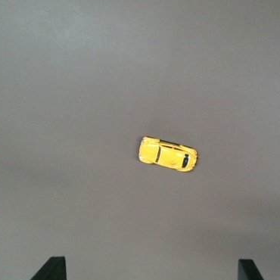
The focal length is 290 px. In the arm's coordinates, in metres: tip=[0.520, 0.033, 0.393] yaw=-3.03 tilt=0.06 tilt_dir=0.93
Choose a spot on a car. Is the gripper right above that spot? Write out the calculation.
Car: pixel (169, 154)
Where the gripper would land: (174, 159)
Error right in the image ~ -0.009 m
Error up in the image ~ 0.009 m
Image right, in the arm's axes = (cos(yaw), sin(yaw)) = (cos(-3.03), sin(-3.03)) = (-0.994, -0.111)
Image up, in the arm's axes = (-sin(yaw), cos(yaw)) = (0.111, -0.994)
Move = error right * image right + error up * image up = -0.009 * (-0.994, -0.111) + 0.009 * (0.111, -0.994) = (0.010, -0.008) m
New position = tip + move = (0.520, 0.033) + (0.010, -0.008) = (0.530, 0.025) m
Length of the move = sqrt(0.010**2 + (-0.008)**2) = 0.013 m
Lined up (within 0.02 m)? 0.013 < 0.02, so yes
